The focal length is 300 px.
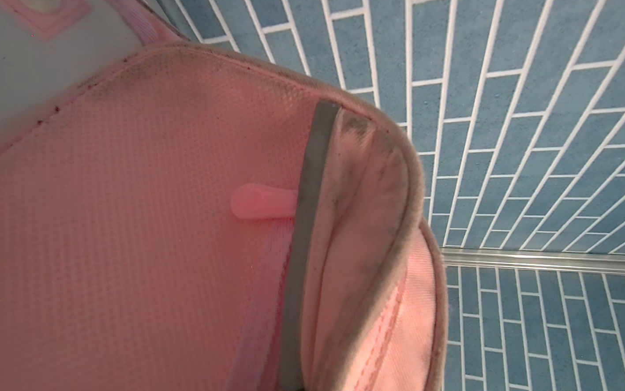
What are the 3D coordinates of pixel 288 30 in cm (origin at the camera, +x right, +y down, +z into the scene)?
(-2.7, -17.4, 36.1)

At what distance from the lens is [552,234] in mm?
602

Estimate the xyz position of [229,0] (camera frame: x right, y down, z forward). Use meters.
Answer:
(-0.091, -0.197, 0.349)

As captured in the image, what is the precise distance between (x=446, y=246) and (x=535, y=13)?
537 mm

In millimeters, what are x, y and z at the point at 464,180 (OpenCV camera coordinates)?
(260, -21, 509)

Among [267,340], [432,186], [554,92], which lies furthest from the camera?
[432,186]

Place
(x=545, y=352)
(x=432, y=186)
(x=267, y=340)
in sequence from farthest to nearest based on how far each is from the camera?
1. (x=545, y=352)
2. (x=432, y=186)
3. (x=267, y=340)

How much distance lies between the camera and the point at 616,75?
324mm

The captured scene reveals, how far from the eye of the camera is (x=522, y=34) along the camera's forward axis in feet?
1.020

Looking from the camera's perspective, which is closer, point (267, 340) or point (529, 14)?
point (267, 340)

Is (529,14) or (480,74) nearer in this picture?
(529,14)

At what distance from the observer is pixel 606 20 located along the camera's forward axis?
28.8 centimetres

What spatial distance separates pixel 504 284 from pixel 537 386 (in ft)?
0.665

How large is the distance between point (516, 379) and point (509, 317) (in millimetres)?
121

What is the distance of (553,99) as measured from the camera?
36.0cm

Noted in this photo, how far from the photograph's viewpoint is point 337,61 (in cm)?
37.9

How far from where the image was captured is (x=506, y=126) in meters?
0.403

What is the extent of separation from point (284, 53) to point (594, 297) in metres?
0.780

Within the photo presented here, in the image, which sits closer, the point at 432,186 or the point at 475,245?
the point at 432,186

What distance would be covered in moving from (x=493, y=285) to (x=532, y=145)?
40.3 centimetres

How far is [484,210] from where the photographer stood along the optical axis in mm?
572

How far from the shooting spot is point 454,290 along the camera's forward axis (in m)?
0.713

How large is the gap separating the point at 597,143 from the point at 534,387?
472mm
